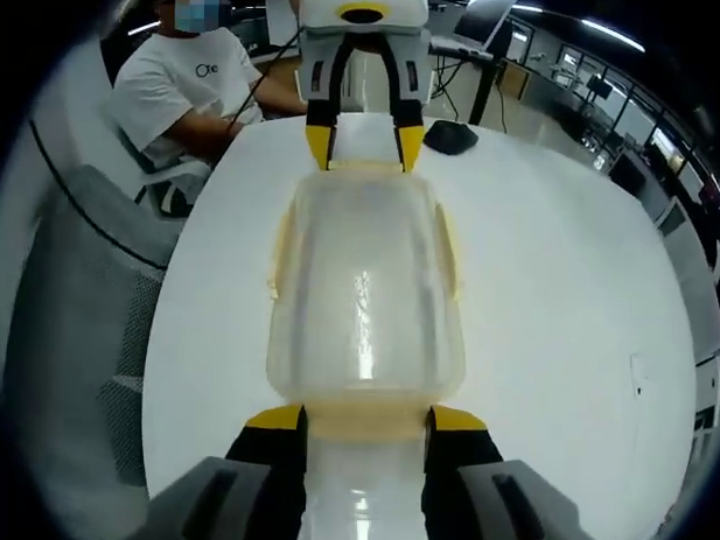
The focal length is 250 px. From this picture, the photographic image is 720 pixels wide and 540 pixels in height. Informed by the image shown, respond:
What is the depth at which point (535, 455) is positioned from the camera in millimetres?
125

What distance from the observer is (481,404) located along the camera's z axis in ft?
0.51

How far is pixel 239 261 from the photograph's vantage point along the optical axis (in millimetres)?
219

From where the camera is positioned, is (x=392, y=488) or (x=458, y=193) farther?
(x=458, y=193)

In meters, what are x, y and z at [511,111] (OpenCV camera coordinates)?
(2.024, -2.201, 2.343)

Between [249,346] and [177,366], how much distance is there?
7.9cm

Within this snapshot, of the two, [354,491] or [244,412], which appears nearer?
[354,491]

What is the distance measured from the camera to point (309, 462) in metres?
0.14

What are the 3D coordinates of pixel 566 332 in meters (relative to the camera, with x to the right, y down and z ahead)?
(0.215, 0.061, 0.182)

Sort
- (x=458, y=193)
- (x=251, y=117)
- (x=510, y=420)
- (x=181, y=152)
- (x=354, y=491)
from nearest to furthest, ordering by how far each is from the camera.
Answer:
(x=354, y=491) → (x=510, y=420) → (x=458, y=193) → (x=181, y=152) → (x=251, y=117)

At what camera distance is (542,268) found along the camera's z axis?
0.22 metres

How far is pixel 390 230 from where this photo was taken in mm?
213

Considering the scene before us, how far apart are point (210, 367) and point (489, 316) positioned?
24.5 cm

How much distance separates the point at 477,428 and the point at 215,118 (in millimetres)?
740

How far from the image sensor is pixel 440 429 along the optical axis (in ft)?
0.25

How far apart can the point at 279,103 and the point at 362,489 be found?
34.77 inches

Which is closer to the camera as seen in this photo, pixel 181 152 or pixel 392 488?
pixel 392 488

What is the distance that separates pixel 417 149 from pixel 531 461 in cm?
28.5

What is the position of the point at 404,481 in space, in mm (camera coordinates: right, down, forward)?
(32, 152, 127)

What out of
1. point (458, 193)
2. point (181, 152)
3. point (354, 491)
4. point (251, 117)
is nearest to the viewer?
point (354, 491)

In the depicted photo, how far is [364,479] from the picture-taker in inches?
5.06

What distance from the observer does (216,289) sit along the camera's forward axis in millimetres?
204

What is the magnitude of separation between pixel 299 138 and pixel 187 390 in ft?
1.18
